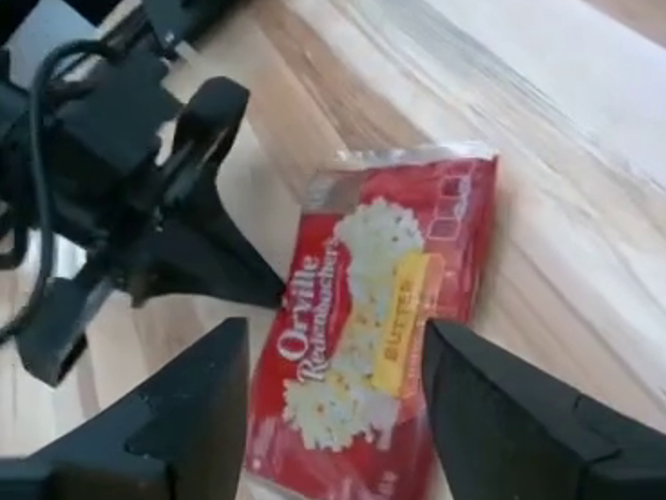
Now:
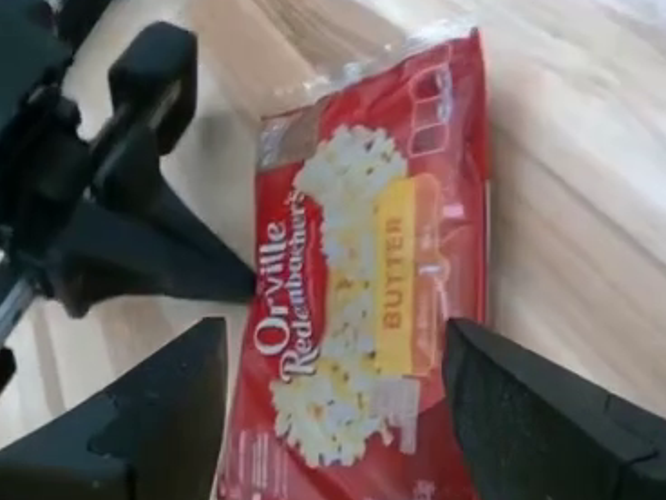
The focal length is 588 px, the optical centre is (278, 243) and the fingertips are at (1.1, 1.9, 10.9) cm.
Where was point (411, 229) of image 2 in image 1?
[418, 292]
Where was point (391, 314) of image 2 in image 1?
[391, 349]
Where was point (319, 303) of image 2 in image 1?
[336, 328]
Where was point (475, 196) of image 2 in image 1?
[471, 277]
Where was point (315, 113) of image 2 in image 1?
[360, 179]
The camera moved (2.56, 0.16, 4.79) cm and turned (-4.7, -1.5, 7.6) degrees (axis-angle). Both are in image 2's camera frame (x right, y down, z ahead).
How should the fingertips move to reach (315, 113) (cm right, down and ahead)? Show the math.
In image 1: (360, 179)
Lens distortion: small
With the camera's turn undone = (360, 179) rotated by (4.7, 1.5, -7.6) degrees = (364, 118)
Shift in x = 364 - 315 = 49 px
Pixels from centre = 364 - 278 = 86 px
Depth = (focal length * move right - pixels from centre * move ahead) / shift = (588 * 2.56 - 86 * 4.79) / 49 = (1505.28 - 411.94) / 49 = 1093.34 / 49 = 22.3 cm
Right of the camera = (x - centre x) * depth / focal length = (315 - 278) * 22.3 / 588 = 1.4 cm
Down from the camera = (y - centre y) * depth / focal length = (113 - 243) * 22.3 / 588 = -4.9 cm
From the fingertips = (right, down, depth) - fingertips = (1.4, -4.9, 22.3) - (1.1, 1.9, 10.9) = (0.3, -6.8, 11.4) cm
Between the fingers? no
